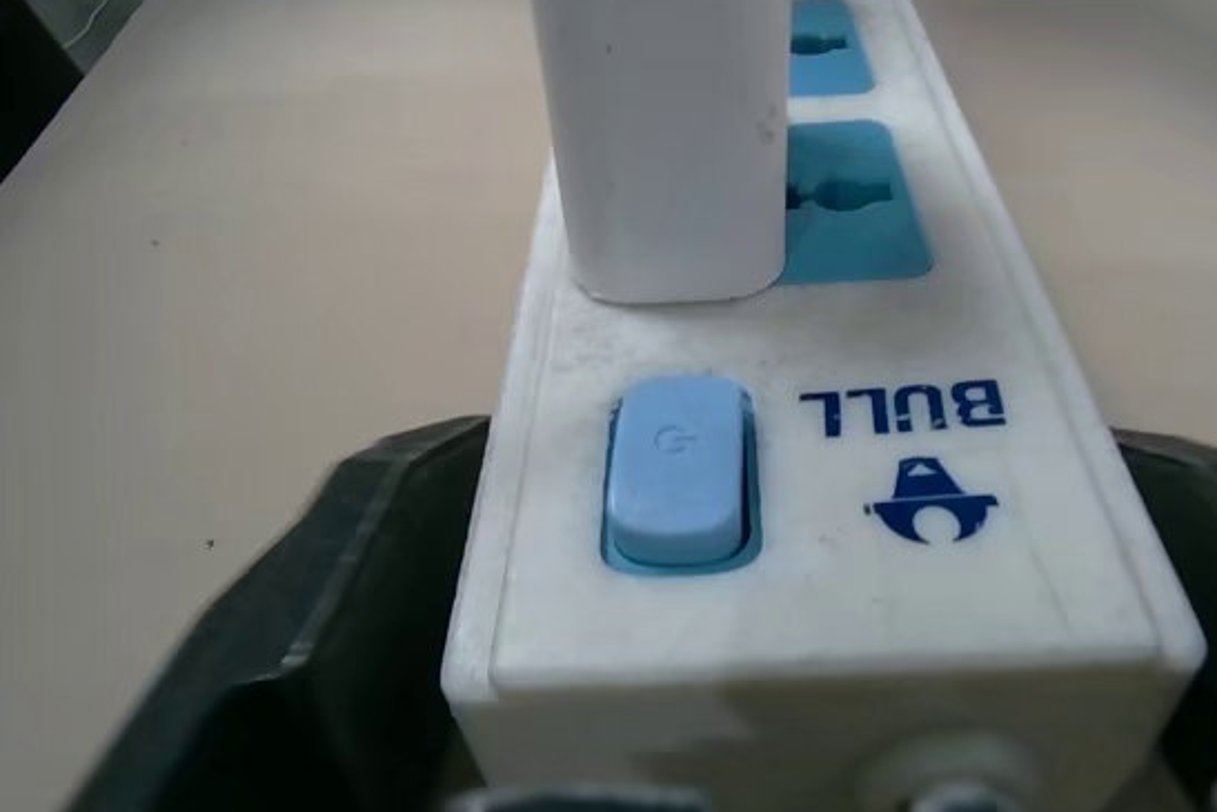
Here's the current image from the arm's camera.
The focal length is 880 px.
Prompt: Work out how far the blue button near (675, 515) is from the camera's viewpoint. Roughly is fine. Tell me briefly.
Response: About 7 cm.

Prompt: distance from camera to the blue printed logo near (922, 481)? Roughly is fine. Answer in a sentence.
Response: The depth is 7 cm.

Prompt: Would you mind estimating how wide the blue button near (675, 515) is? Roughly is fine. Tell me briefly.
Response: About 1 cm across.

